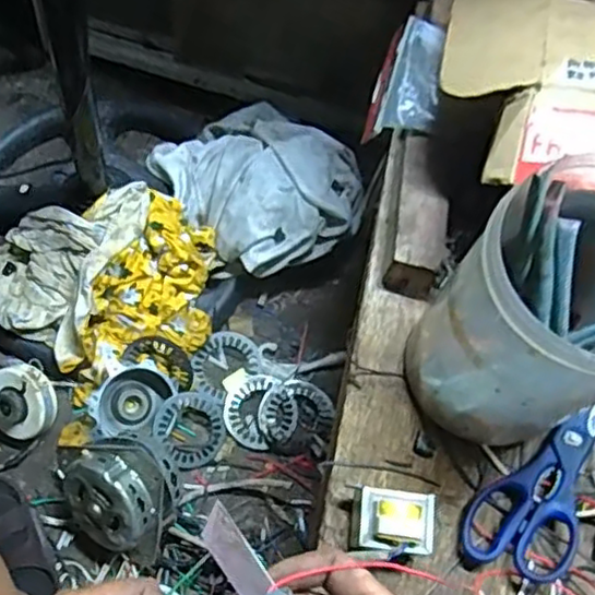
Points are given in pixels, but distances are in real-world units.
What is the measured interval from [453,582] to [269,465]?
1.227ft

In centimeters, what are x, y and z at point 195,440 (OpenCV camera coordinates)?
(-13.2, 18.3, 83.8)

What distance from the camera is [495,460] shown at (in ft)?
1.791

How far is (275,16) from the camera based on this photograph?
0.936 m

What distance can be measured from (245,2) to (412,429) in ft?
2.029

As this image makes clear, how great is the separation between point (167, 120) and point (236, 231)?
25.5 centimetres

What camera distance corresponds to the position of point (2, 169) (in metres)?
0.970

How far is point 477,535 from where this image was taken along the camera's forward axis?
20.66 inches

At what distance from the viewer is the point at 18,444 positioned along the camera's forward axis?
0.797 metres

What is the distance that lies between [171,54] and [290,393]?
509 mm

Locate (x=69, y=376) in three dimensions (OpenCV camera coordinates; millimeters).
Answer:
(-298, 102, 837)

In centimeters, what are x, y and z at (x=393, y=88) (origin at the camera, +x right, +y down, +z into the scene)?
(7.3, -17.4, 65.5)

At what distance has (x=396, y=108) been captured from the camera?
647mm

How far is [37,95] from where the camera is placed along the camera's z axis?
1047 millimetres

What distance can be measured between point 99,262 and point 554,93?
1.656 ft

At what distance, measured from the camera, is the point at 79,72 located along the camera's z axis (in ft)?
2.198

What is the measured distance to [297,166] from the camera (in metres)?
0.897
